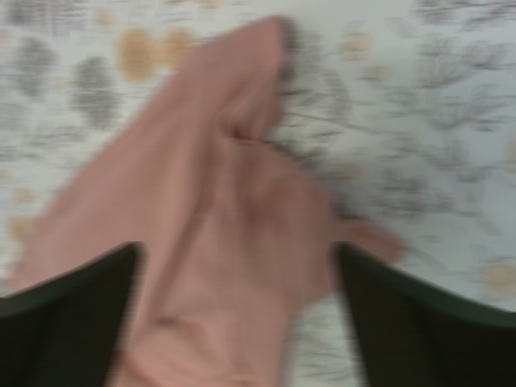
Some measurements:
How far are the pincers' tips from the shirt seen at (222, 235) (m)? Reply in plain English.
Distance from the claw tips to the shirt seen at (222, 235) is estimated at 0.075 m.
